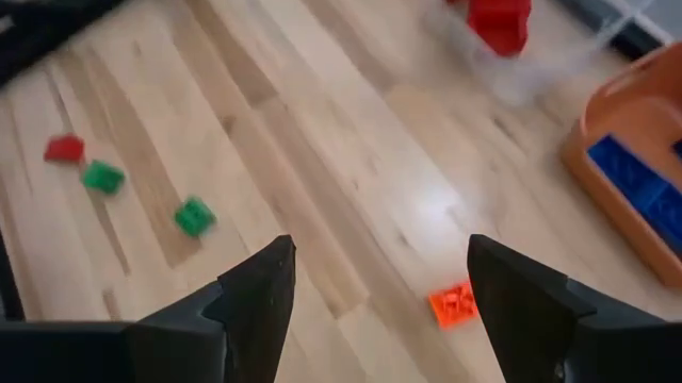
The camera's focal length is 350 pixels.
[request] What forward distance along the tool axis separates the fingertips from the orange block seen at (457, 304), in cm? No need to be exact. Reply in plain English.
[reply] The approach depth from the fingertips to the orange block seen at (457, 304) is about 16 cm.
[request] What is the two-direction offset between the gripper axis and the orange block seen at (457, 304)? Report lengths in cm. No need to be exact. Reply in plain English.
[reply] To center the orange block seen at (457, 304) on the tool axis, the gripper moves 9 cm right and 14 cm down.
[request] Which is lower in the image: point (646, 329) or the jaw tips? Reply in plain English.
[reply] In the image, point (646, 329) appears lower than the jaw tips.
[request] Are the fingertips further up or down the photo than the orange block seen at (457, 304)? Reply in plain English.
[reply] The fingertips are further up in the photo.
